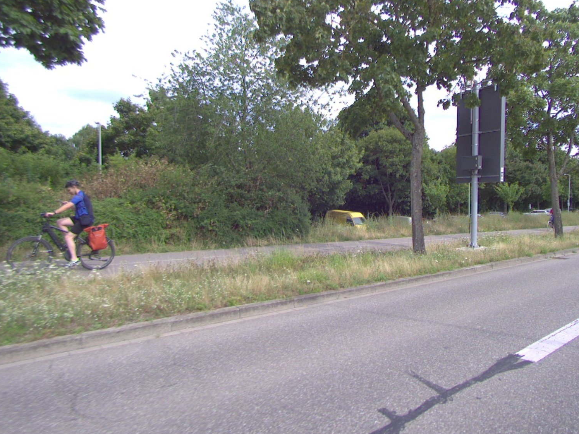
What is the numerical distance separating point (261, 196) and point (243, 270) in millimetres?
7857

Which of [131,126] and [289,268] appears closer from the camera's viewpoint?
[289,268]

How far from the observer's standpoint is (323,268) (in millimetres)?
8133

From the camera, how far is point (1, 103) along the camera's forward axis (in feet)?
80.3

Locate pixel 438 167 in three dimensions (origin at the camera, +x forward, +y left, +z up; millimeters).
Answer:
(47178, -18755, 5963)

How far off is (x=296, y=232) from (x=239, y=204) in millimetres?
2416

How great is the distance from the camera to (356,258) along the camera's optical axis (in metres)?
9.48

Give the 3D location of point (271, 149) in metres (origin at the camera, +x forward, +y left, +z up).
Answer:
(15.16, 0.69, 2.56)

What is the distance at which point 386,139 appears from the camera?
38765mm

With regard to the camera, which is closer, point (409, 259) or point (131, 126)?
point (409, 259)

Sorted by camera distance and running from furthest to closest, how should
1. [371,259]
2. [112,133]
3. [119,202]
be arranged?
1. [112,133]
2. [119,202]
3. [371,259]

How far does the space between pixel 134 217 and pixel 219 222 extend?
8.33 feet

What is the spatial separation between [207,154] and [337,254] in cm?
1249

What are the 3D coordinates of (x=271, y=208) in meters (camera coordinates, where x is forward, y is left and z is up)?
(14.97, 0.69, 0.31)

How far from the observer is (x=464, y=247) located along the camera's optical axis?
38.2ft

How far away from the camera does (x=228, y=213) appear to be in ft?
46.2

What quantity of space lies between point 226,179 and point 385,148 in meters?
27.6

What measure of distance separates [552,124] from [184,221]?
16.9 m

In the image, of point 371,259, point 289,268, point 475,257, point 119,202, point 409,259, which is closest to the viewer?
point 289,268

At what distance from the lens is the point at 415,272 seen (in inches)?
333

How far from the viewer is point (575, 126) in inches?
720

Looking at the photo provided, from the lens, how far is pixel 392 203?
41.8 metres
